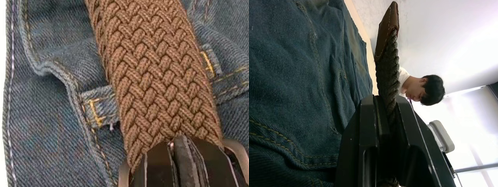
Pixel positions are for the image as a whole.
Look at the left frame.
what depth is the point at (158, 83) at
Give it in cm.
10.3 cm
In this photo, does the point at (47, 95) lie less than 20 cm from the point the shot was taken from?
yes
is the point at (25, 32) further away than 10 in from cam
no
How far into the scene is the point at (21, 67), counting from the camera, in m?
0.152 m
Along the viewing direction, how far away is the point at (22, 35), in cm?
15.7 cm
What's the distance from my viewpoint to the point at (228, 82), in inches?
4.6 in
